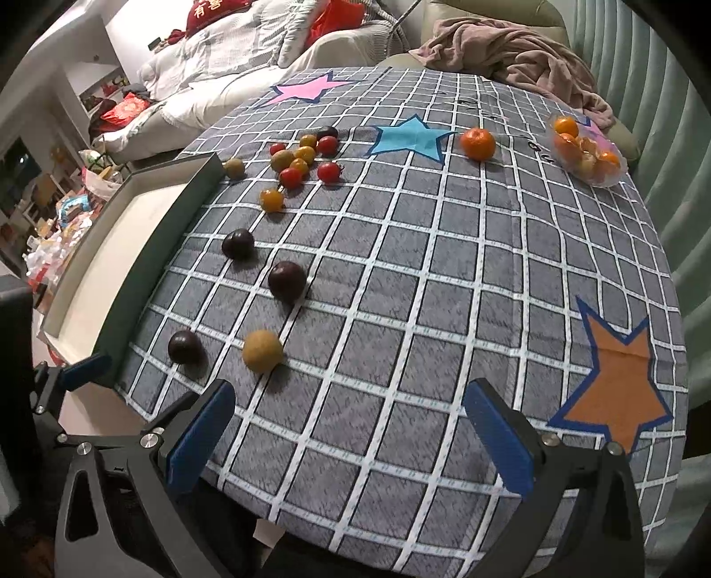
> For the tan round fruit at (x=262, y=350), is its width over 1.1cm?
yes
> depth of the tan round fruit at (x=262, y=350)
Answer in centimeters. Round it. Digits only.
15
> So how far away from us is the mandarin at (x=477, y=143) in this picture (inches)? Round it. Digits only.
9
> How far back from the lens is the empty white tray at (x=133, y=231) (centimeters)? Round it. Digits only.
27
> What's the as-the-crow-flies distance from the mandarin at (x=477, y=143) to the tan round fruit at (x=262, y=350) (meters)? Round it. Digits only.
0.27
